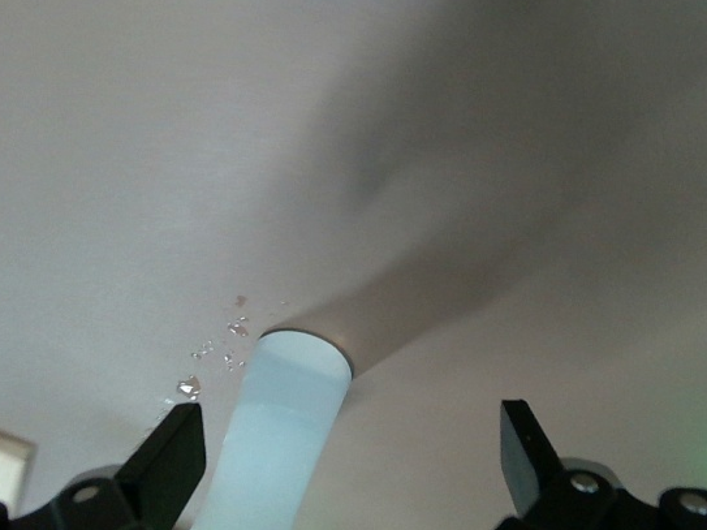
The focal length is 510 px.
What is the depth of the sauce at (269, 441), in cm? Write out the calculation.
Actual size ≈ 5.6 cm
Edges: (228, 427), (318, 459)
Size in pixels = √((318 − 228)² + (459 − 427)²) = 96 px
Distance = focal length × actual size ÷ size in pixels = 510 × 5.6 ÷ 96 = 29.8 cm
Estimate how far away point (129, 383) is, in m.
0.417
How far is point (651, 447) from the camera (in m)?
0.345
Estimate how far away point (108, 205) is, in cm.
29.0
